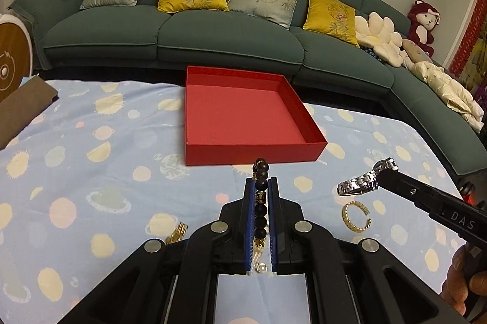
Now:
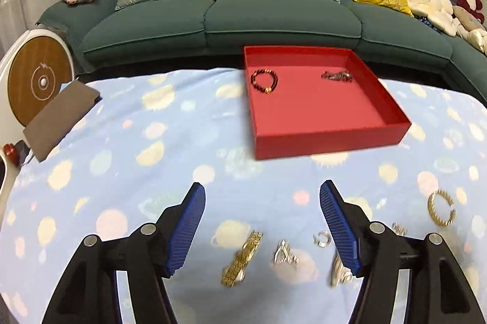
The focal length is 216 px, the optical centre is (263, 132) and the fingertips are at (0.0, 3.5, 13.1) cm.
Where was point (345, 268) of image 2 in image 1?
[259, 259]
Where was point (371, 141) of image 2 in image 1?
[290, 155]
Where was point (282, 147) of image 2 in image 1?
[208, 155]
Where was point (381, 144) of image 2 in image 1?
[299, 159]
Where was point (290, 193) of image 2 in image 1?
[212, 194]
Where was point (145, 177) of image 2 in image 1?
[93, 172]
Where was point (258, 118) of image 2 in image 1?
[189, 130]
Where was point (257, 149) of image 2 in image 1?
[187, 156]
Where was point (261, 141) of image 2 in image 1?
[190, 149]
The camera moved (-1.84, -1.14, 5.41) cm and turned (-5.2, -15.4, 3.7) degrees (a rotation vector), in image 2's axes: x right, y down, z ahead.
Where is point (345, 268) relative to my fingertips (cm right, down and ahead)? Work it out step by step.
Same point in image 1: (259, 259)
Lens distortion: too large to triangulate
Estimated depth: about 18.8 cm
Right of the camera: about 8.9 cm
Down from the camera: about 14.8 cm
From the fingertips = (right, down, depth) - fingertips = (8.9, 14.8, 18.8) - (0.0, 3.5, 13.1) = (8.9, 11.3, 5.7) cm
Between the fingers? no
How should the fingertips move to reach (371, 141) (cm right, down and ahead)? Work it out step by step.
Same point in image 1: (290, 155)
Lens distortion: too large to triangulate
Estimated depth: about 28.7 cm
Right of the camera: about 15.8 cm
Down from the camera: about 1.3 cm
From the fingertips = (right, down, depth) - fingertips = (15.8, 1.3, 28.7) - (0.0, 3.5, 13.1) = (15.8, -2.2, 15.6) cm
Between the fingers? no
